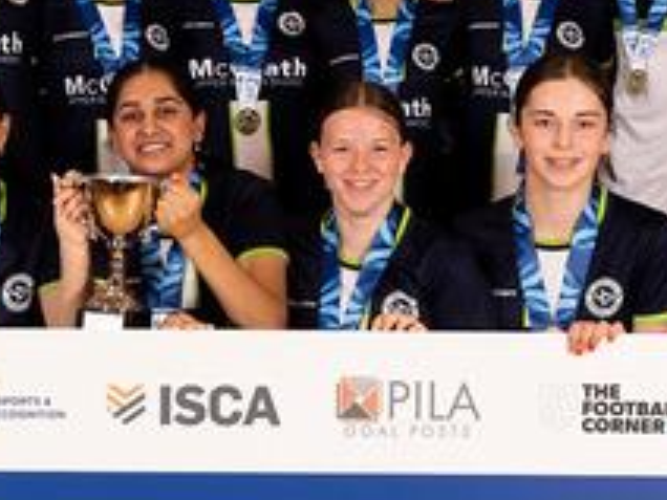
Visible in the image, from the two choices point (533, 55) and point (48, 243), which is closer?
point (48, 243)

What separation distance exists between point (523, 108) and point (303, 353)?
0.94 meters

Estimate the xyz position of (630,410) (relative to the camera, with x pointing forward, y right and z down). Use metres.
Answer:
(3.56, 0.51, 0.28)

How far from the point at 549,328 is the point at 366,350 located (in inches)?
29.6

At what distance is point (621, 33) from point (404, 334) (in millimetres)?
2007

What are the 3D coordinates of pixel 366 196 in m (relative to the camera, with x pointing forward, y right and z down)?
(4.17, 0.07, -0.11)

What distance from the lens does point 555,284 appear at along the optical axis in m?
4.17

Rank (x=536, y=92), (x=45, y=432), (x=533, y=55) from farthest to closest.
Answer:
1. (x=533, y=55)
2. (x=536, y=92)
3. (x=45, y=432)

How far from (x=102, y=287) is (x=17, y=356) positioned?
43 cm

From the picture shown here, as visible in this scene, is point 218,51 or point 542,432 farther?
point 218,51

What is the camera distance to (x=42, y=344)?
136 inches

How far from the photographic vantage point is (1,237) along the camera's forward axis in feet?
14.1

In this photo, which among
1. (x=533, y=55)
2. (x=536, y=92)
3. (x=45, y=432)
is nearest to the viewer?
(x=45, y=432)

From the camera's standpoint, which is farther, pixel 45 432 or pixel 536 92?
pixel 536 92

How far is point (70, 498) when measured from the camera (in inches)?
138

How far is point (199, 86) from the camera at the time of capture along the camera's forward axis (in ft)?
17.4

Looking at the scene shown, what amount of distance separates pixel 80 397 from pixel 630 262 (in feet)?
4.12

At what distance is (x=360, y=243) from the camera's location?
13.9ft

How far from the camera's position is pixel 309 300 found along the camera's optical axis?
4.34m

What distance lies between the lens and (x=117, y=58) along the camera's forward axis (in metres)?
5.25

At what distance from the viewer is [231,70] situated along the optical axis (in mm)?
5300

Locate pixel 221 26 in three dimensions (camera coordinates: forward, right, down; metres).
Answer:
(5.31, -0.29, -0.59)

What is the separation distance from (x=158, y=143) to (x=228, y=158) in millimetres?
771
